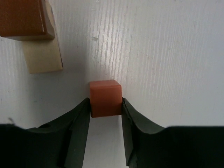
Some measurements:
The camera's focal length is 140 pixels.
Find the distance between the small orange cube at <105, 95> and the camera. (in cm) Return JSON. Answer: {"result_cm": 12.8}
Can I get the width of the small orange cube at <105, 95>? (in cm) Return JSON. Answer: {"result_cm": 3.0}
